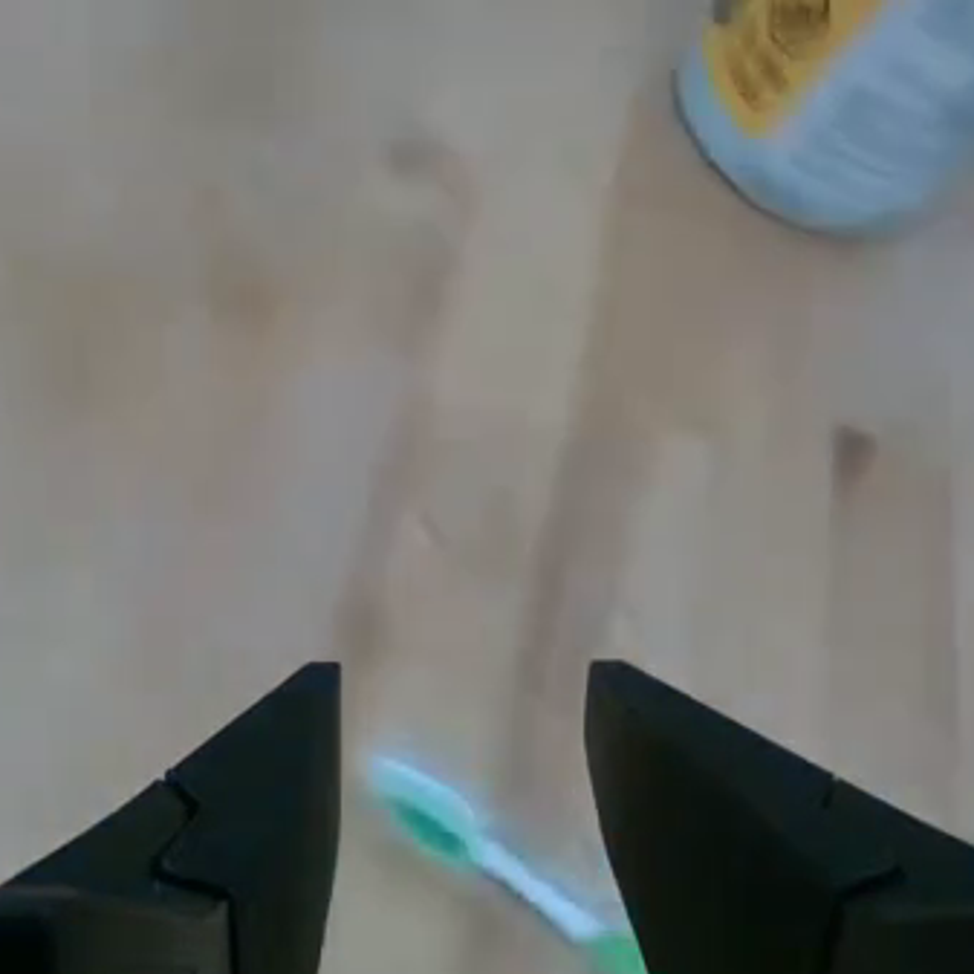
Input: Sweeping your eyes across this photo in one direction, from which side, right or left, should you start so that the green-bristled toothbrush at (440, 822) is seen before the yellow label at (776, 41)?
Output: left
Input: Suppose the green-bristled toothbrush at (440, 822) leans over sideways onto the yellow label at (776, 41). Which side of the green-bristled toothbrush at (440, 822) should be propped, right or left, camera's view?
Output: right
